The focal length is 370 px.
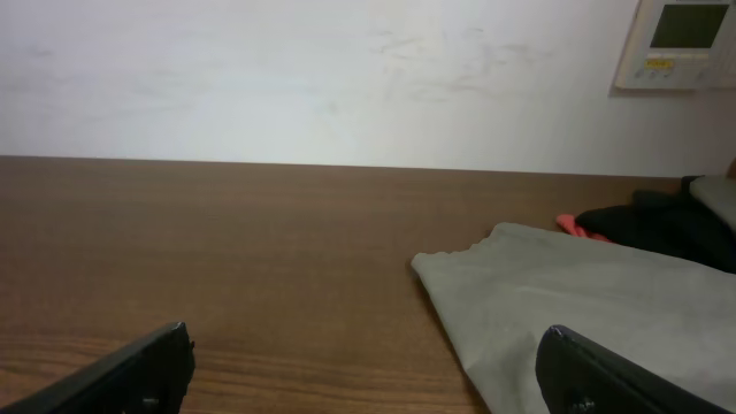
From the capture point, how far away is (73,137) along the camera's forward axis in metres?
0.630

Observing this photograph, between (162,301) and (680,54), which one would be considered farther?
(680,54)

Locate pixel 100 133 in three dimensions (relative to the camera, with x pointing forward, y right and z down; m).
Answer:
(0.626, -0.447, -0.122)

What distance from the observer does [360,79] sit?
56.7 cm

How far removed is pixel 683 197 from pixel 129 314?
0.667m

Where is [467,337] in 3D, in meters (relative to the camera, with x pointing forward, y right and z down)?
(0.293, 0.081, 0.103)

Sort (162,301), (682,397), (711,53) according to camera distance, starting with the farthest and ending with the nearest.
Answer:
(711,53)
(162,301)
(682,397)

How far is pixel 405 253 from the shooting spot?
420 mm

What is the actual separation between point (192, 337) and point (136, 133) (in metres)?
0.455

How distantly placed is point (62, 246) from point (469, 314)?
1.478ft

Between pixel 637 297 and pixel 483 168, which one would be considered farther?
pixel 483 168

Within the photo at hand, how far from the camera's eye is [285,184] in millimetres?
570

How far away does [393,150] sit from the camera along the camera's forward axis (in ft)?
2.023

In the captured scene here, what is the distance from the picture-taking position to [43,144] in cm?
64.0

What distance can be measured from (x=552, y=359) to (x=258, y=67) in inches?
22.64

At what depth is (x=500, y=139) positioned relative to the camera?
60.0 cm

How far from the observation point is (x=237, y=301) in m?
0.351

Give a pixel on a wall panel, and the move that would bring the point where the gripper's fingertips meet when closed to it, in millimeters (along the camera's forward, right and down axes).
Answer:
[681,43], offset (419, 440, -262)
